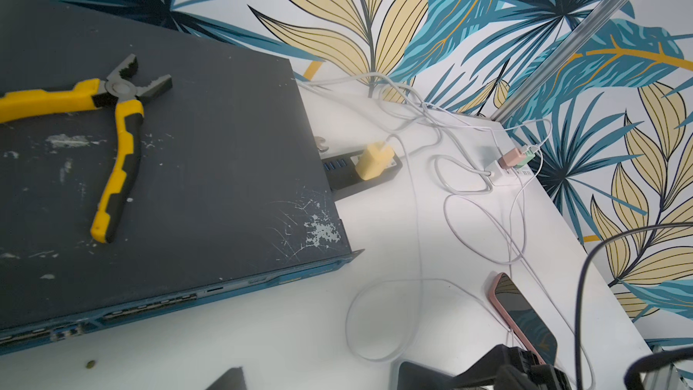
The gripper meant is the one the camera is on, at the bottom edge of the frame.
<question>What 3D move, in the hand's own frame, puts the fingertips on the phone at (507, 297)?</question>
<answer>9.3 in to the right / 8.2 in down / 11.2 in forward.</answer>
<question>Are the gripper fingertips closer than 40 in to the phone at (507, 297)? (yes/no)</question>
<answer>Yes.</answer>
